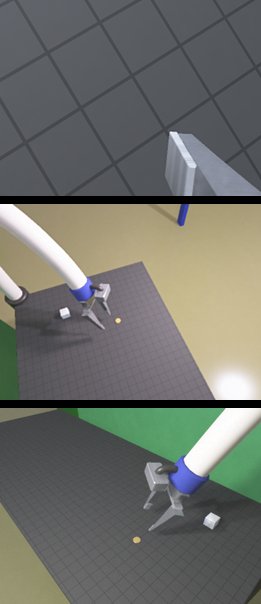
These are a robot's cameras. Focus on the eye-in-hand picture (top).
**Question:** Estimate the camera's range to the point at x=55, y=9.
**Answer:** About 17.7 centimeters.

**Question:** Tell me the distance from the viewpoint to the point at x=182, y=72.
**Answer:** About 19.3 centimeters.

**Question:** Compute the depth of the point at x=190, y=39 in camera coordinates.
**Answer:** About 19.6 centimeters.

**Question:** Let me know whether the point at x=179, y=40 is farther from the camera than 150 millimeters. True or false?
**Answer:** True.

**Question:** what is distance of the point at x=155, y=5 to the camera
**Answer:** About 19.2 centimeters.

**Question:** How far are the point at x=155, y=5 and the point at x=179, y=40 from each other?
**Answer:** About 1.9 centimeters.

